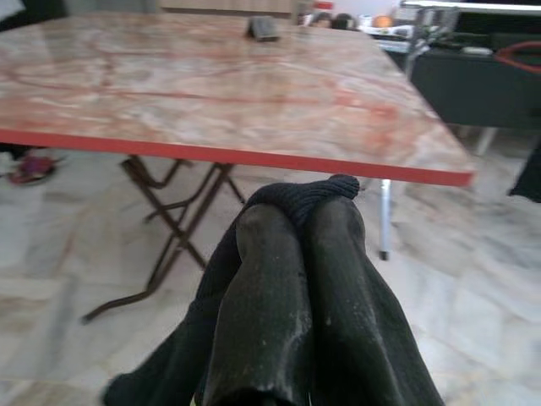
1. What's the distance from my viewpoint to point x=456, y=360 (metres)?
approx. 0.933 m
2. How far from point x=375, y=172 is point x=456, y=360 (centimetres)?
approx. 82.7 cm
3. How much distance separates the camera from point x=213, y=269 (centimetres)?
approx. 10.9 cm
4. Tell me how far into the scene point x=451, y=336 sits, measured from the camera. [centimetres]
approx. 99.7 cm
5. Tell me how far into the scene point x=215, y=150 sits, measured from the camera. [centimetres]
approx. 38.2 cm
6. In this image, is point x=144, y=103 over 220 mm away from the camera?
yes
